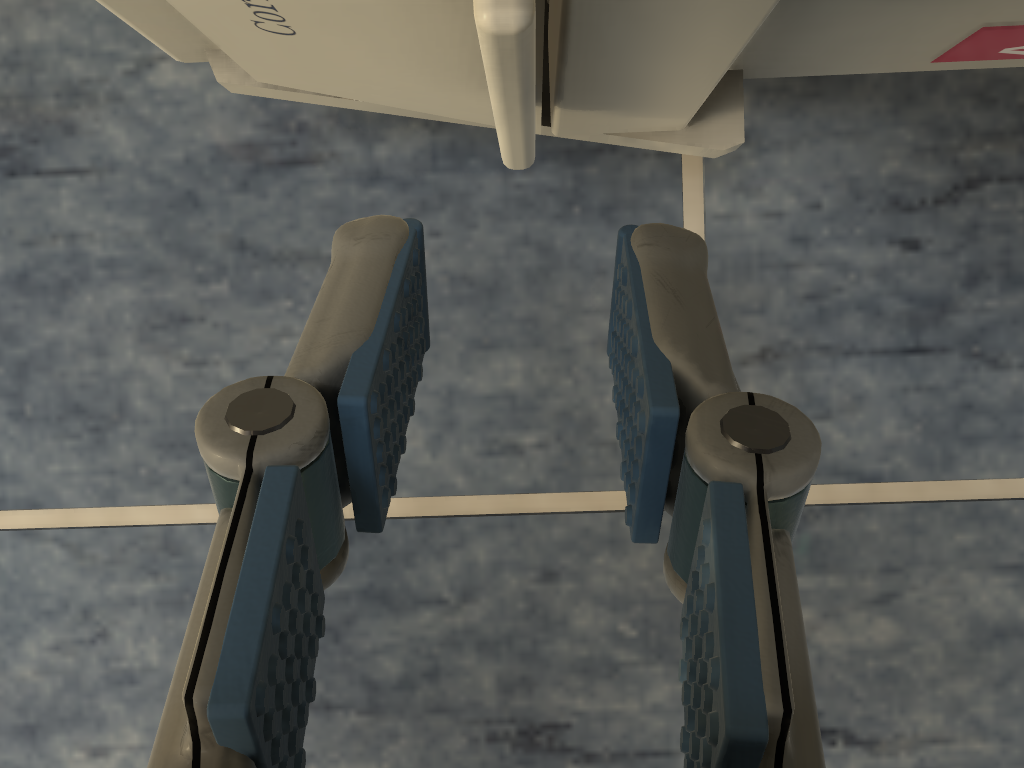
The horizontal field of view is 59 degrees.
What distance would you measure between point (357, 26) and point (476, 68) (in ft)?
0.091

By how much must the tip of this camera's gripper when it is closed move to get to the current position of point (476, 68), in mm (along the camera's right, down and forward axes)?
(-8, -63, 63)

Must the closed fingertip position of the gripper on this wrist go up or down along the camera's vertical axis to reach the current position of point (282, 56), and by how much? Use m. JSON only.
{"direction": "up", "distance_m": 0.073}

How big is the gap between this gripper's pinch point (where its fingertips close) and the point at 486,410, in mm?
224

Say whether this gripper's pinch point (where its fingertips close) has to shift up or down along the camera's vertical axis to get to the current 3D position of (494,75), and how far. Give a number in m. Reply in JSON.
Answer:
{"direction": "up", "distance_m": 0.040}

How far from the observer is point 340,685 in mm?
368

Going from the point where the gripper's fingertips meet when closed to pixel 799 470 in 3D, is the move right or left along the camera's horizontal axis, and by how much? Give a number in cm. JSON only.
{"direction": "right", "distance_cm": 3.0}

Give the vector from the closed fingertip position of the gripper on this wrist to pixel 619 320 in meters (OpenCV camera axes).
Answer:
(0.016, -0.003, 0.000)

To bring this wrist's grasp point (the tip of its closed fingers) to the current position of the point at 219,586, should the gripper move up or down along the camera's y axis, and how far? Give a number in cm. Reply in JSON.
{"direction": "down", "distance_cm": 2.6}

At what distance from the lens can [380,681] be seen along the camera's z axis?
0.367 meters

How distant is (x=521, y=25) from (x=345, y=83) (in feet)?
0.434

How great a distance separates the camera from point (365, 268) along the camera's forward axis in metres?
0.127

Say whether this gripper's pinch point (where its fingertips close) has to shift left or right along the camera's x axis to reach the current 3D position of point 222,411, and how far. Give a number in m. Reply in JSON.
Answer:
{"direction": "left", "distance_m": 0.034}

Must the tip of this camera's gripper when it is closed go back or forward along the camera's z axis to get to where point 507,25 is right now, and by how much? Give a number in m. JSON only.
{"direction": "back", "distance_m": 0.020}

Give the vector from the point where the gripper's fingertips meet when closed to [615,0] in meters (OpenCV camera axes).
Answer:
(0.017, -0.057, 0.015)

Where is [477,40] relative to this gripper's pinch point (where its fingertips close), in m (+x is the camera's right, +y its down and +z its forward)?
(-0.007, -0.061, 0.042)

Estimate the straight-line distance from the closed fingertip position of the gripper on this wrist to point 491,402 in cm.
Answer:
22.4

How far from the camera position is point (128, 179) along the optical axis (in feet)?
1.173

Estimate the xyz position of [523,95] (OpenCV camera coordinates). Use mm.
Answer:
(2, -47, 149)

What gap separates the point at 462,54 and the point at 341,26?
0.083ft
